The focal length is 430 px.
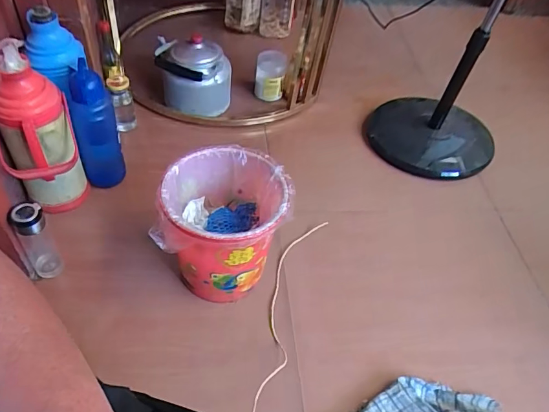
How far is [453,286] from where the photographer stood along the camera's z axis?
3.508ft

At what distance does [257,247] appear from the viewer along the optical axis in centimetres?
82.1

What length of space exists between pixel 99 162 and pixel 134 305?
400mm

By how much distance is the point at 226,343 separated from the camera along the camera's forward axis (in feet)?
2.903

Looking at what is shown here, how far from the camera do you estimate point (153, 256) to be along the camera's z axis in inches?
39.43

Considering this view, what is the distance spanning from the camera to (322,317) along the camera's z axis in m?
0.962

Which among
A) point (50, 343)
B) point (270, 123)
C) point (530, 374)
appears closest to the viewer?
point (50, 343)

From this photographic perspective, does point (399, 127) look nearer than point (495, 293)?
No

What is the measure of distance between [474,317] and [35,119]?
1039 millimetres

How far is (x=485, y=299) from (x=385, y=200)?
0.359m

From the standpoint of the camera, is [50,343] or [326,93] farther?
[326,93]

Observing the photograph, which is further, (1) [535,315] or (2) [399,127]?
(2) [399,127]

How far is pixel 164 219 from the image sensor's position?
77.9 centimetres

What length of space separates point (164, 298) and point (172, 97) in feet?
2.276

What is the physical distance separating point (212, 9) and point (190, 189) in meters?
1.190

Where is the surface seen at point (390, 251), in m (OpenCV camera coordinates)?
(0.279, 0.120, 1.113)

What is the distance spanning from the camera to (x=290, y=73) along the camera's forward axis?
145.9 cm

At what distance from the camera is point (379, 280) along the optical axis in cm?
105.9

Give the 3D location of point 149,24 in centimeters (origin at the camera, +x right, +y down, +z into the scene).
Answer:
(-52.2, -73.0, 182.8)

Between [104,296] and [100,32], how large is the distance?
0.726m

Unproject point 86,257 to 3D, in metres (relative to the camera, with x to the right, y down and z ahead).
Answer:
(-0.450, 0.122, 0.979)

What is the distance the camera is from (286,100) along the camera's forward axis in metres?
1.492

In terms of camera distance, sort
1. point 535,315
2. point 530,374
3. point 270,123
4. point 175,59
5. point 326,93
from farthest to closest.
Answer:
point 326,93 → point 270,123 → point 175,59 → point 535,315 → point 530,374
